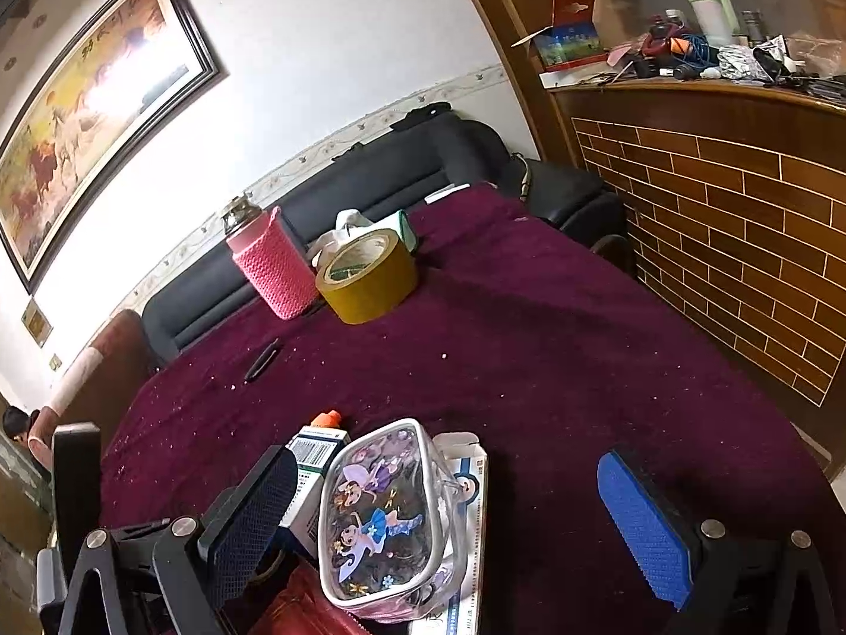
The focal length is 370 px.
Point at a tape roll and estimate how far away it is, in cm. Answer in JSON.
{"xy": [371, 274], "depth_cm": 34.5}
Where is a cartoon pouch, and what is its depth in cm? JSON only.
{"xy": [391, 527], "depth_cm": 13.6}
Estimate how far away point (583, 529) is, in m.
0.142
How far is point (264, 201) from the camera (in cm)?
141.7
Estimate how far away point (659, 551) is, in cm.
6.5
